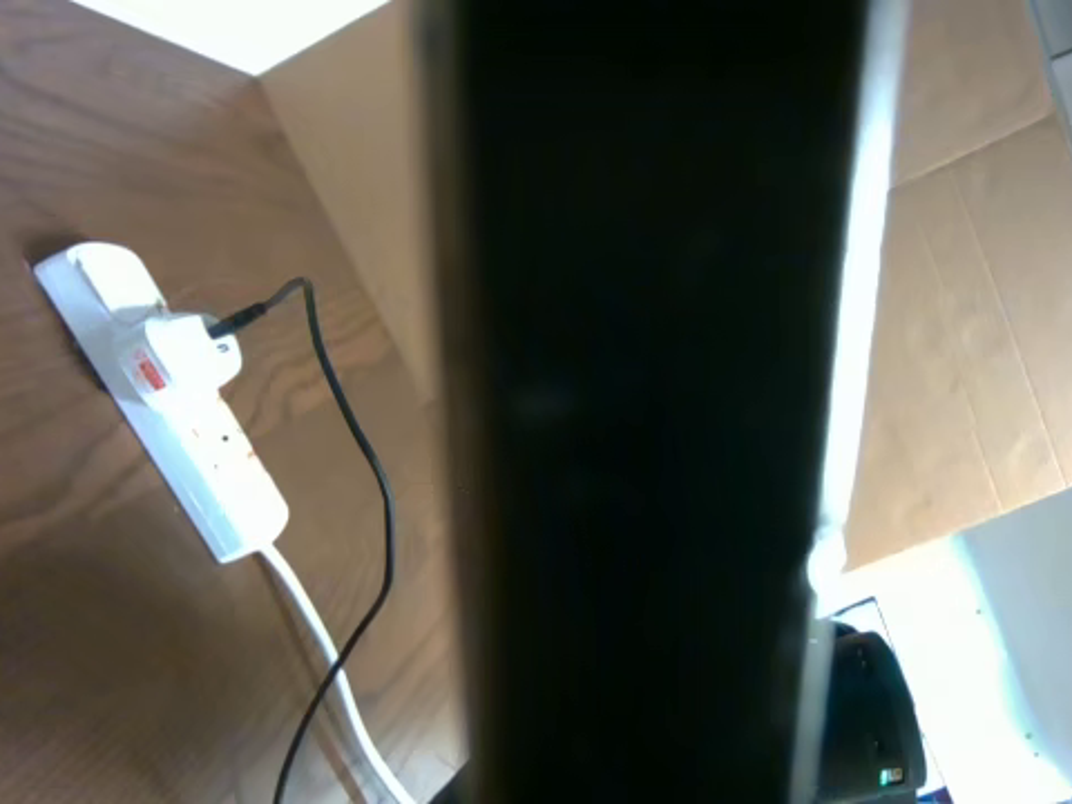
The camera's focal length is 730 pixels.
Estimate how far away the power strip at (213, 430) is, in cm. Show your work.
Real size ~ 20.2 cm
Edges: (93, 244), (280, 533)
Apparent size = sqrt((280 - 93)**2 + (533 - 244)**2) = 344 px
Depth = focal length * real size / apparent size = 730 * 20.2 / 344 = 42.9 cm
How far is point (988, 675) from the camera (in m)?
3.61
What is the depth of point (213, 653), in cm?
41.2
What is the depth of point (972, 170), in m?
0.76
